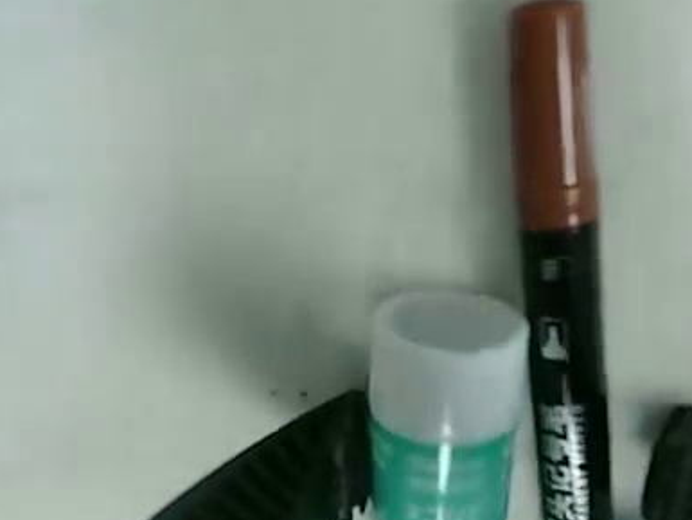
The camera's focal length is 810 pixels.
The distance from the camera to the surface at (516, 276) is 13.0 cm.
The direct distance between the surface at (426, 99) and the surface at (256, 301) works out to 4.4 cm.
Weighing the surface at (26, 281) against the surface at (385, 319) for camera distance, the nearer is the surface at (385, 319).
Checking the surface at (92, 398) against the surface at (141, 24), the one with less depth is the surface at (141, 24).
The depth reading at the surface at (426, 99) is 12.2 cm.
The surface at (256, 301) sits 13.8 cm from the camera.
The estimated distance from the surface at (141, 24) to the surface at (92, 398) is 6.6 cm.
